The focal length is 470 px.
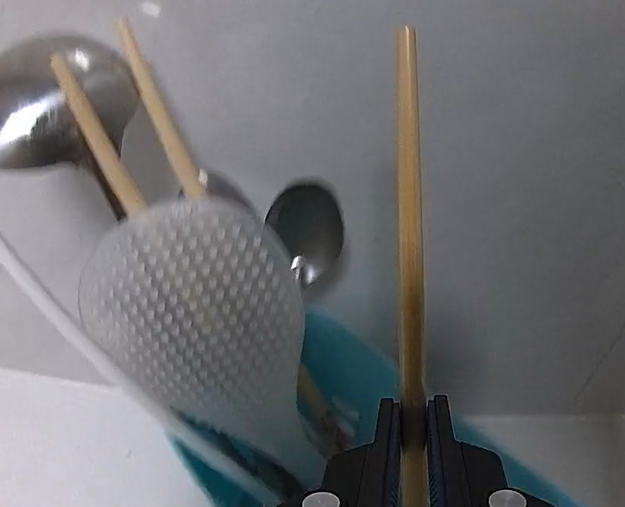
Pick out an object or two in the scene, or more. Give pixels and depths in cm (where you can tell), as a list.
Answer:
- frosted dimpled paddle (201, 307): 13.1 cm
- steel ladle (33, 108): 11.5 cm
- pale chopstick (409, 200)
- smaller spoon (312, 234): 17.0 cm

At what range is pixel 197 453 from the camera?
14.4 cm

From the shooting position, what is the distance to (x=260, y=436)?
0.15 meters

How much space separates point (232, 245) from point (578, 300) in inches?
6.96

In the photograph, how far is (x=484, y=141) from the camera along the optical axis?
16.5 cm

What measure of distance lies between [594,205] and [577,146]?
0.03 metres

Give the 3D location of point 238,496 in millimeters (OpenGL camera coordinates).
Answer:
(-29, -81, -145)

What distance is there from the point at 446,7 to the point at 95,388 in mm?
315

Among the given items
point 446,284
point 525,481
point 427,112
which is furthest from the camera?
point 446,284

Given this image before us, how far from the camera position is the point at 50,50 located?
12.4 centimetres

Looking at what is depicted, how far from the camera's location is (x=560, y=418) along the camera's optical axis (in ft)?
0.92

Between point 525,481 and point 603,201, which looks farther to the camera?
point 603,201

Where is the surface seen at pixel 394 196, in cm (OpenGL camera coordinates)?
(3.2, 2.3, -18.6)

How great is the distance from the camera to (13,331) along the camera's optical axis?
0.910 ft

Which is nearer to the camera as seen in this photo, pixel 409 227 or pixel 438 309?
pixel 409 227

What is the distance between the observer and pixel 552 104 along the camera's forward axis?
0.494 ft

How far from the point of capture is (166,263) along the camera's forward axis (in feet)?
0.42

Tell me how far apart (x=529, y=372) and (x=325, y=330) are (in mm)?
148
